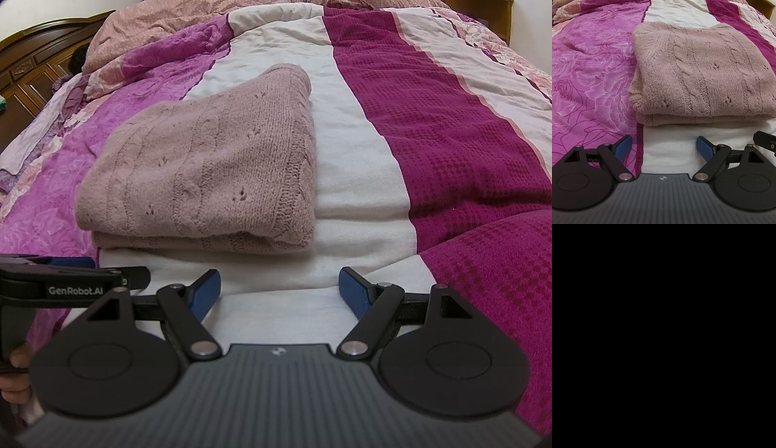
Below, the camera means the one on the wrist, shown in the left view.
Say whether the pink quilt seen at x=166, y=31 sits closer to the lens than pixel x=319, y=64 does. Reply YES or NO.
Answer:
NO
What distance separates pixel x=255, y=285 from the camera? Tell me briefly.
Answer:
Estimated at 165 mm.
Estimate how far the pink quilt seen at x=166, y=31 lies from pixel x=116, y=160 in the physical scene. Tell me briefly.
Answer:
Just about 888 mm.
